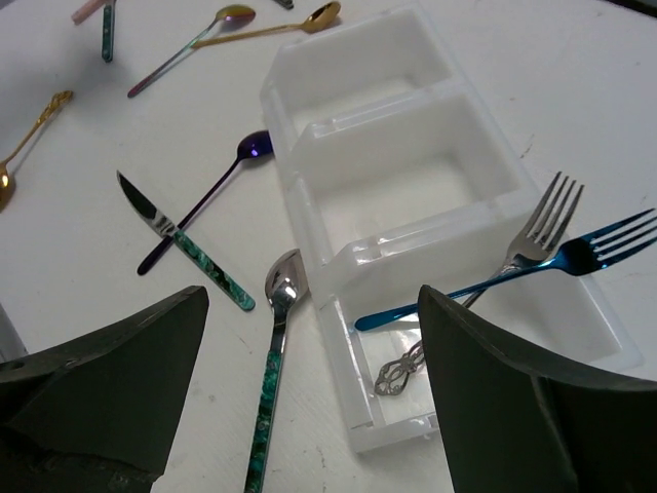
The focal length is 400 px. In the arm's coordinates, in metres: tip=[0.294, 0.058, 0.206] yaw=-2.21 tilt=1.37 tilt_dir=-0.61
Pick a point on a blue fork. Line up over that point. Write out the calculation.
Blue fork: pixel (596, 251)
Spot straight below the gripper: (352, 374)
Gap right in the picture ≈ 0.157 m
Gap up in the picture ≈ 0.059 m
Picture right, in the arm's axes = (cos(yaw), sin(yaw)) = (cos(-2.21), sin(-2.21)) = (-0.597, -0.803)
Picture up, in the arm's axes = (-sin(yaw), cos(yaw)) = (0.803, -0.597)
Move = gap right · picture right + gap up · picture up = 0.157 · (-0.597, -0.803) + 0.059 · (0.803, -0.597) = (-0.046, -0.161) m
Target = tip + move = (0.294, 0.058) + (-0.046, -0.161) = (0.248, -0.103) m
Distance to move = √((-0.046)² + (-0.161)²) = 0.167 m
Already lined up (within 0.02 m)? 0.167 ≥ 0.02, so no
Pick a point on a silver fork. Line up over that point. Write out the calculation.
Silver fork: pixel (537, 240)
Spot straight below the gripper: (352, 374)
Gap right in the picture ≈ 0.131 m
Gap up in the picture ≈ 0.077 m
Picture right, in the arm's axes = (cos(yaw), sin(yaw)) = (cos(-2.21), sin(-2.21)) = (-0.597, -0.803)
Picture up, in the arm's axes = (-sin(yaw), cos(yaw)) = (0.803, -0.597)
Move = gap right · picture right + gap up · picture up = 0.131 · (-0.597, -0.803) + 0.077 · (0.803, -0.597) = (-0.016, -0.151) m
Target = tip + move = (0.294, 0.058) + (-0.016, -0.151) = (0.278, -0.093) m
Distance to move = √((-0.016)² + (-0.151)²) = 0.152 m
Already lined up (within 0.02 m)? 0.152 ≥ 0.02, so no
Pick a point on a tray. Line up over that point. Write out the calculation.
Tray: pixel (409, 192)
Spot straight below the gripper: (352, 374)
Gap right in the picture ≈ 0.055 m
Gap up in the picture ≈ 0.176 m
Picture right, in the arm's axes = (cos(yaw), sin(yaw)) = (cos(-2.21), sin(-2.21)) = (-0.597, -0.803)
Picture up, in the arm's axes = (-sin(yaw), cos(yaw)) = (0.803, -0.597)
Move = gap right · picture right + gap up · picture up = 0.055 · (-0.597, -0.803) + 0.176 · (0.803, -0.597) = (0.108, -0.149) m
Target = tip + move = (0.294, 0.058) + (0.108, -0.149) = (0.402, -0.091) m
Distance to move = √(0.108² + (-0.149)²) = 0.184 m
Already lined up (within 0.02 m)? 0.184 ≥ 0.02, so no
